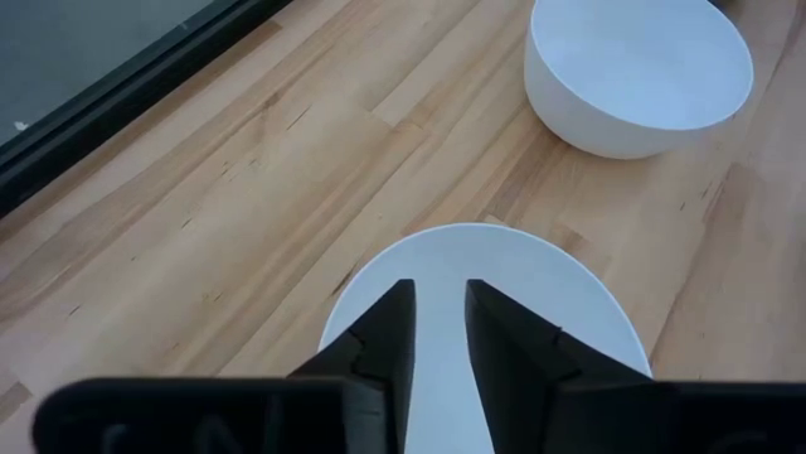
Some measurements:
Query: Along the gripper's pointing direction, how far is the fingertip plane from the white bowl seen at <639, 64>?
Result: 27.4 cm
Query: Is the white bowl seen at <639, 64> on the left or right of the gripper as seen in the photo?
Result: right
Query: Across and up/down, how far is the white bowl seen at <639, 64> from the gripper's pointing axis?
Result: 18.6 cm to the right and 7.1 cm up
